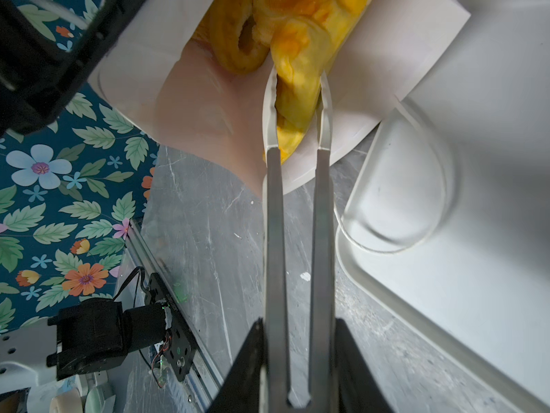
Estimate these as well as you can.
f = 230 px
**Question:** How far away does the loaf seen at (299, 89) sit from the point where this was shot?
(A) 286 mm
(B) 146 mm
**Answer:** (B) 146 mm

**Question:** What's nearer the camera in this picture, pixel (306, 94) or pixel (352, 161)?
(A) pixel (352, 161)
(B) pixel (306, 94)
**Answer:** (B) pixel (306, 94)

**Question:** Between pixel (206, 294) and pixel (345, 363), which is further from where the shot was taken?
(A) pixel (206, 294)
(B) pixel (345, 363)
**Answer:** (A) pixel (206, 294)

